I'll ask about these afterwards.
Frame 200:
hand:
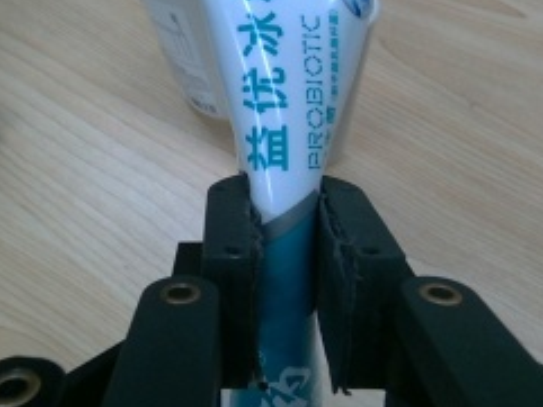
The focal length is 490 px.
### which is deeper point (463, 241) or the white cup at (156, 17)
point (463, 241)

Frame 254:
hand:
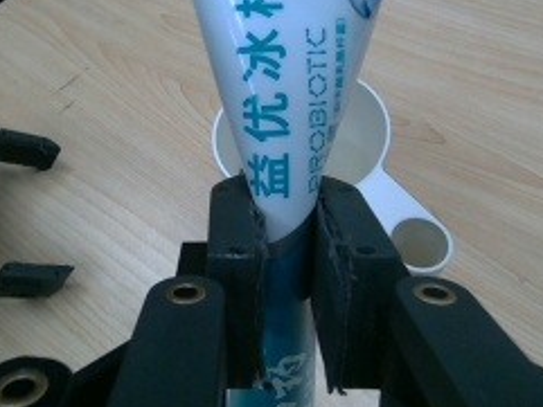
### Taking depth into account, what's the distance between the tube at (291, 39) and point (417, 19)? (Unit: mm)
341 mm

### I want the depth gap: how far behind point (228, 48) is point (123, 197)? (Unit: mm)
236 mm

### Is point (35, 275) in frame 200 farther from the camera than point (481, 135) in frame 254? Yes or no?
no

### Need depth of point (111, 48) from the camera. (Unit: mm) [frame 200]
268 mm

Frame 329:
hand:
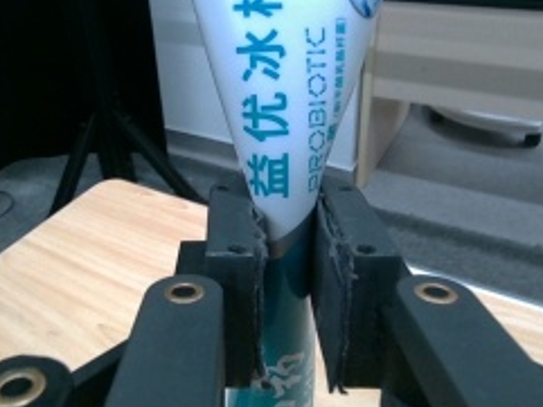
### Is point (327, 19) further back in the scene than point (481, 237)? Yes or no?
no

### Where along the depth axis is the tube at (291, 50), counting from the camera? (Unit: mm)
78 mm

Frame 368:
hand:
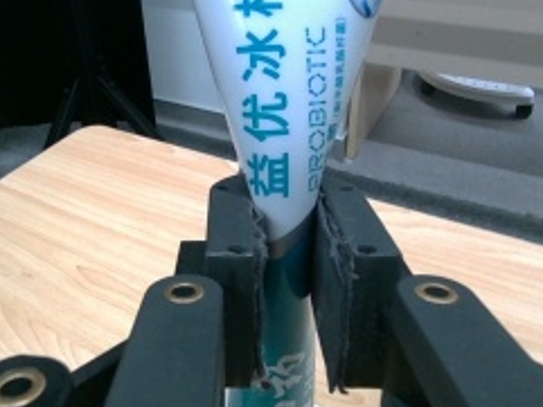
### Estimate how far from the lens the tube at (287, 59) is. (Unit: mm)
78 mm

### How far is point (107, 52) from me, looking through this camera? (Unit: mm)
1469 mm

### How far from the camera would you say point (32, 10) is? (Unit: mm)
1487 mm

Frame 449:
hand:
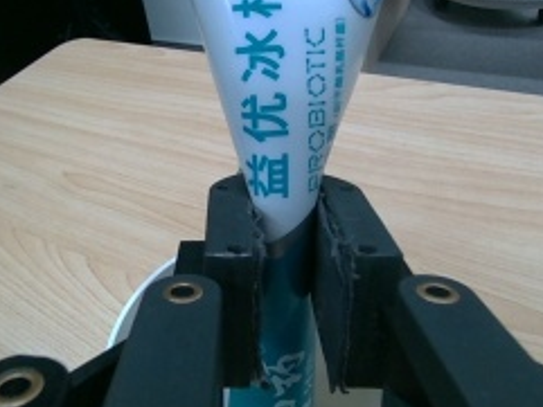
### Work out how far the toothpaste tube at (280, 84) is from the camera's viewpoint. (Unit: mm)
79 mm

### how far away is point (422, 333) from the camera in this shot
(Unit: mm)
65 mm

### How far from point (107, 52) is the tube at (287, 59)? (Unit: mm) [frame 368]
1548 mm

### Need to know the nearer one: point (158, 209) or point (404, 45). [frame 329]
point (158, 209)

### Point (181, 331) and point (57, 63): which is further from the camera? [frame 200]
point (57, 63)

